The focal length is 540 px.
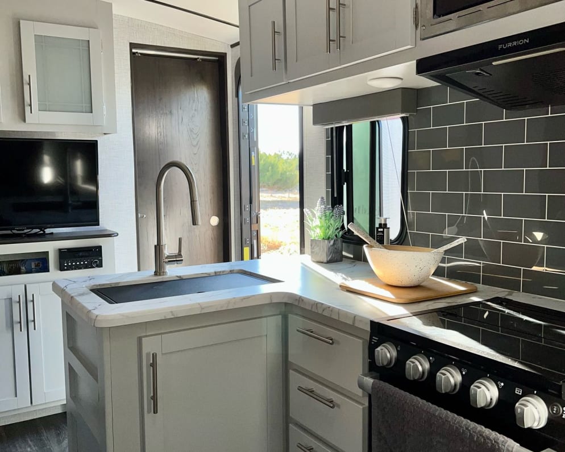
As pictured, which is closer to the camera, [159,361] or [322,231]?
[159,361]

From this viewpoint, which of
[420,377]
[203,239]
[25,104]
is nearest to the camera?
[420,377]

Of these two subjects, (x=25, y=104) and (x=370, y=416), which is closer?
(x=370, y=416)

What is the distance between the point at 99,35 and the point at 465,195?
245 centimetres

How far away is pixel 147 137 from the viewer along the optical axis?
3.90 meters

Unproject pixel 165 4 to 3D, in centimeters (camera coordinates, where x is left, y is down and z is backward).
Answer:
(73, -138, -336)

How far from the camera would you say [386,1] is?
1.74 metres

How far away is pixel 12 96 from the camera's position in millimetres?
3127

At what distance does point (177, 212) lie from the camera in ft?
13.2

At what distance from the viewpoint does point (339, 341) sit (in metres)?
1.78

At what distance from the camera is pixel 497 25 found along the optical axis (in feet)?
4.75

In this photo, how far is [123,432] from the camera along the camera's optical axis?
1771mm

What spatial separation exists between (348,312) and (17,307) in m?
2.19

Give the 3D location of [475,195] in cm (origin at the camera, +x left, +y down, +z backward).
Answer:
(-74, -12, -207)

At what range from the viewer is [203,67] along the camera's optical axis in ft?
13.4

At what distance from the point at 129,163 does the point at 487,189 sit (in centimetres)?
257

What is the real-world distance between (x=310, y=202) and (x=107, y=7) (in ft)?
5.86

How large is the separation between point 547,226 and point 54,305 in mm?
2655

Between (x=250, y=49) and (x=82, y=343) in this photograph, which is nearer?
(x=82, y=343)

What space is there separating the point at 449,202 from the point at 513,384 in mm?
1079

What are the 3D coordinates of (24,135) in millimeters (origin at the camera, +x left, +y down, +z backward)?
(1642, -578, -3428)

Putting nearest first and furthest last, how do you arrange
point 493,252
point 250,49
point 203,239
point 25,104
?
1. point 493,252
2. point 250,49
3. point 25,104
4. point 203,239

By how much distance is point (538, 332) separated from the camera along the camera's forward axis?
147 cm
